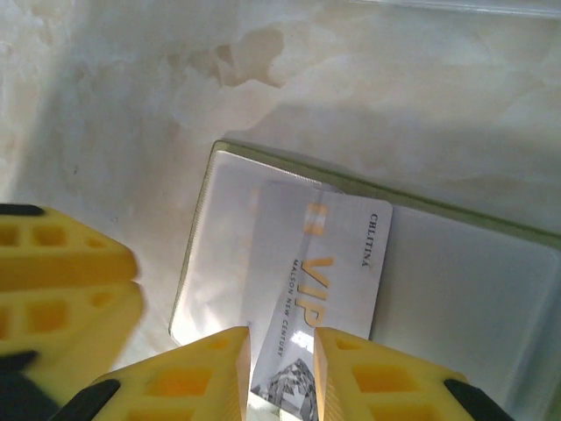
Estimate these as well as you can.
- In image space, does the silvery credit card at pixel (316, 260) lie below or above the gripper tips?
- above
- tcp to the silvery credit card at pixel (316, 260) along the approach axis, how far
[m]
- approx. 0.039 m
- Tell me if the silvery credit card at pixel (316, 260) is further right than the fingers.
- yep
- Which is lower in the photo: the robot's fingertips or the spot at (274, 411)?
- the spot at (274, 411)
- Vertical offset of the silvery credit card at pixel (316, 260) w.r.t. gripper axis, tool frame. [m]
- 0.001 m up
